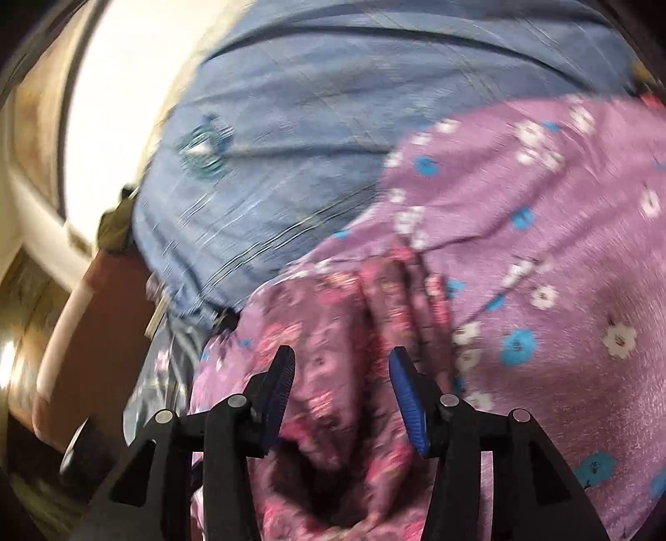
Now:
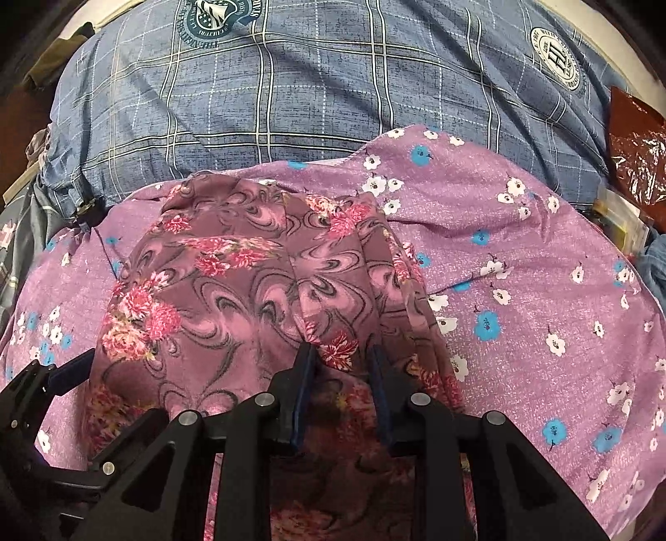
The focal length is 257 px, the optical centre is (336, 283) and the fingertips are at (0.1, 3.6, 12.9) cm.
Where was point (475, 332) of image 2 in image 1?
[502, 360]
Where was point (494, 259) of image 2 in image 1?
[517, 259]
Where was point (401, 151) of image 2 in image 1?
[410, 172]
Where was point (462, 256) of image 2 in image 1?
[497, 262]
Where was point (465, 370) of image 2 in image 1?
[487, 405]
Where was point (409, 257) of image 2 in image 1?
[431, 296]
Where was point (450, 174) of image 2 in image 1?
[464, 165]
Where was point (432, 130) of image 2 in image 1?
[422, 131]
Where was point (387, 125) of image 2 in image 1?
[388, 152]
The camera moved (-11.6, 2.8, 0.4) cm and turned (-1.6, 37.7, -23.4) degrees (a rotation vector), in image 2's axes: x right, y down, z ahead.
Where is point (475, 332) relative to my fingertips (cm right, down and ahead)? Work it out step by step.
Match in image 1: (502, 360)
Lens distortion: large, but it mostly cancels out here
With the camera's turn undone = (502, 360) rotated by (1.6, -37.7, 23.4) degrees = (282, 362)
Shift in x = 282 - 475 = -193 px
Pixels from centre = 282 - 336 = -54 px
Depth = (focal length × move right - pixels from centre × move ahead) / shift = (257 × (-11.6) - (-54) × 0.4) / (-193) = (-2981.2 - (-21.6)) / (-193) = -2959.6 / (-193) = 15.3 cm
Right of the camera ≈ 9.4 cm
Down from the camera ≈ 3.3 cm
Offset = (right, down, depth) - fingertips = (9.4, 3.3, 15.3) - (0.1, 3.6, 12.9) = (9.3, -0.3, 2.4) cm
Between the fingers? no
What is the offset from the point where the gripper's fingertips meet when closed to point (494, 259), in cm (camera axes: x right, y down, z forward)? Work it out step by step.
Match in image 1: (517, 259)
Lens distortion: large, but it mostly cancels out here
With the camera's turn undone = (517, 259) rotated by (1.6, -37.7, 23.4) degrees = (326, 286)
Shift in x = 326 - 494 = -168 px
Pixels from centre = 326 - 336 = -10 px
Depth = (focal length × move right - pixels from centre × move ahead) / shift = (257 × (-11.6) - (-10) × 0.4) / (-168) = (-2981.2 - (-4)) / (-168) = -2977.2 / (-168) = 17.7 cm
Right of the camera ≈ 12.6 cm
Down from the camera ≈ -2.0 cm
Offset = (right, down, depth) - fingertips = (12.6, -2.0, 17.7) - (0.1, 3.6, 12.9) = (12.5, -5.6, 4.8) cm
Between the fingers? no
